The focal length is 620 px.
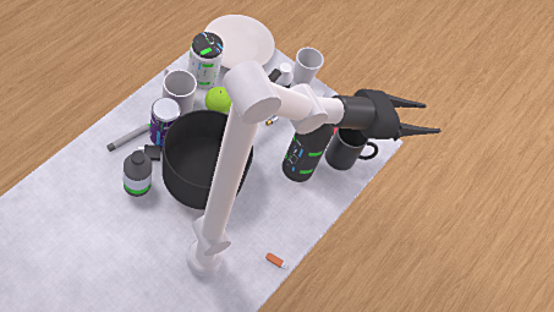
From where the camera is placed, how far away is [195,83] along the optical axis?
4.834 ft

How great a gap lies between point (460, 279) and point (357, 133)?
3.496ft

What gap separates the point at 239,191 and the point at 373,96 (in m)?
0.447

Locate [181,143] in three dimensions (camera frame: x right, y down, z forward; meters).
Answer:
(-0.229, -0.029, 1.490)

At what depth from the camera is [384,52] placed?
2843 millimetres

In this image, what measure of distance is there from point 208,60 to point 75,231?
19.83 inches

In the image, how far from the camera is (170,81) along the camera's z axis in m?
1.499

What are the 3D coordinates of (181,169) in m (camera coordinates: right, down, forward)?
(-0.223, 0.032, 1.456)

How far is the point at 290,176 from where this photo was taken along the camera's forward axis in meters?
1.498

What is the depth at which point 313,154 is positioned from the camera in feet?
4.588

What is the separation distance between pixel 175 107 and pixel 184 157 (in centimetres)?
13.7

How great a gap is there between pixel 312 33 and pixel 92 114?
1.058 meters

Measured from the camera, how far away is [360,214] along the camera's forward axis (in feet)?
7.891

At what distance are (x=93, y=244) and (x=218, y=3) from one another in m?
1.726

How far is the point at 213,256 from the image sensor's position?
1297 millimetres

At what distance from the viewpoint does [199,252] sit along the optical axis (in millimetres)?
1286

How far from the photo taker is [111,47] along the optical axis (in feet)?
8.393

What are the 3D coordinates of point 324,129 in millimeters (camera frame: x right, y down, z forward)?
(98, -57, 1334)
